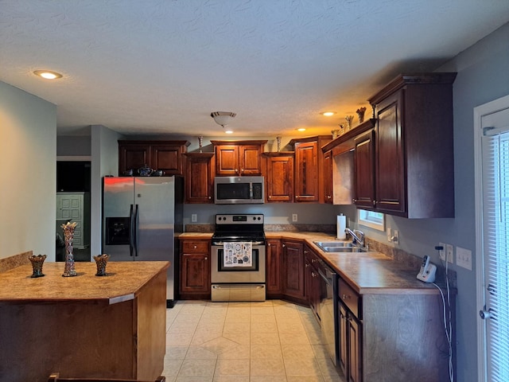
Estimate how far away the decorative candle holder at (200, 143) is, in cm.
466.4
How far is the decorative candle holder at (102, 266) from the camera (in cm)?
213.9
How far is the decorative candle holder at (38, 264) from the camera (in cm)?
209.8
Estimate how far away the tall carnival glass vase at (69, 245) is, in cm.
210.9
